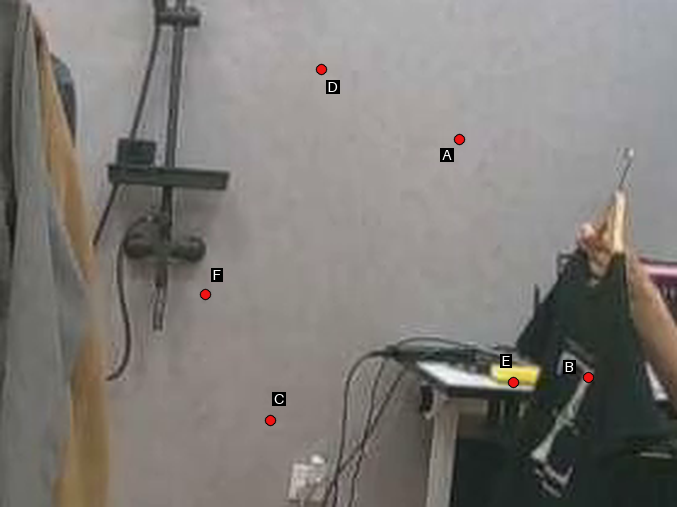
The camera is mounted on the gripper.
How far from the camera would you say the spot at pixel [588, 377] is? ~152 cm.
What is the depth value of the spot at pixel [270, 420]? ~231 cm.
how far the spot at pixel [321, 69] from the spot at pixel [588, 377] ~108 cm.
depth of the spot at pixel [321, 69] ~230 cm.
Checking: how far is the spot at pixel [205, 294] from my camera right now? ~227 cm.
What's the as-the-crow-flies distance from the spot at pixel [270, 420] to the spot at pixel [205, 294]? ~35 cm.
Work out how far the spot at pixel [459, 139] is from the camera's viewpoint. ~236 cm.
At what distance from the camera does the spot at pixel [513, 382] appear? ~190 cm.
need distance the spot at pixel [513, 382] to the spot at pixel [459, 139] ~69 cm.
